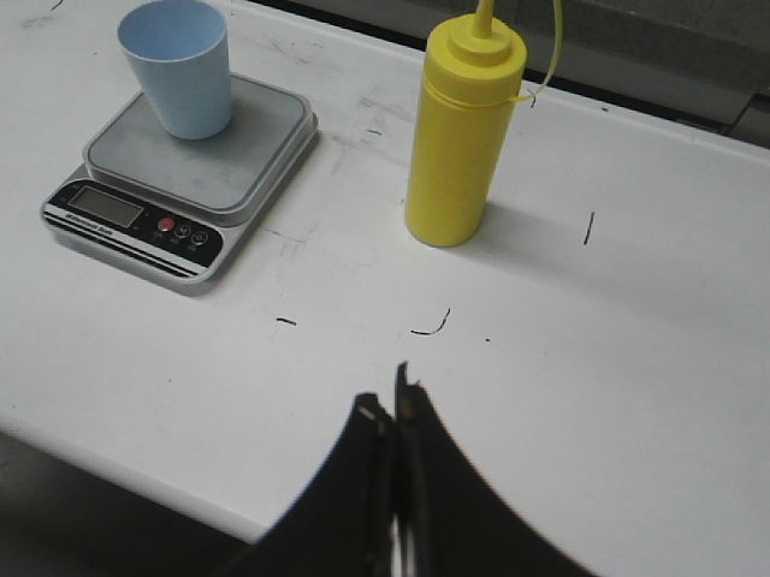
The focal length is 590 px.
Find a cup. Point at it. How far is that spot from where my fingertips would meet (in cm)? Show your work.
Where the fingertips would meet: at (396, 436), depth ≈ 11.7 cm
Cup: at (172, 39), depth ≈ 45.1 cm
Ahead = object depth - fingertip depth = 45.1 - 11.7 = 33.4 cm
Right of the fingertips ≈ -16.1 cm
Down from the fingertips ≈ -21.0 cm
Straight-line distance = sqrt(ahead^2 + right^2 + down^2) = sqrt(33.4^2 + (-16.1)^2 + (-21.0)^2) = 42.6 cm
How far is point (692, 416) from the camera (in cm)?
40.7
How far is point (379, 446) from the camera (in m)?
0.090
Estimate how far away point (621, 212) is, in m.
0.510
